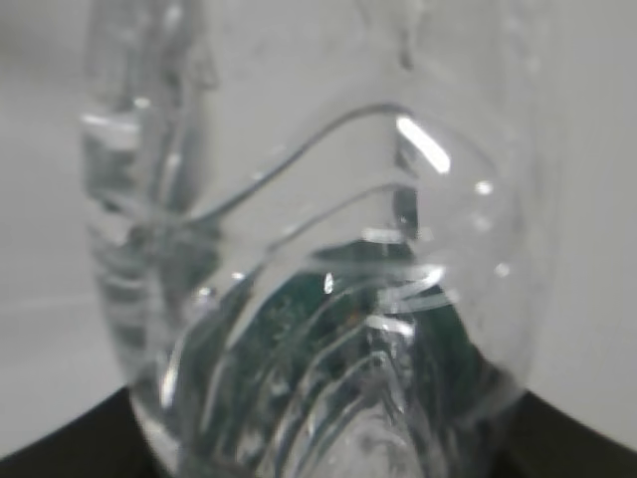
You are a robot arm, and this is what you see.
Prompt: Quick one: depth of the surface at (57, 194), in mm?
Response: Approx. 254 mm

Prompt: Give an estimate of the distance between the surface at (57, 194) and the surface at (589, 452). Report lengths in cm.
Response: Approx. 26.0 cm

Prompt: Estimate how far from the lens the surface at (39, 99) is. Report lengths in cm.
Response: Approx. 23.5 cm

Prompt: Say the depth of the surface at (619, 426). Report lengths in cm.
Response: Approx. 35.1 cm

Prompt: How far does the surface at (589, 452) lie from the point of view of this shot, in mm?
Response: Approx. 62 mm

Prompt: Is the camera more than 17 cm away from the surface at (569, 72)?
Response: Yes

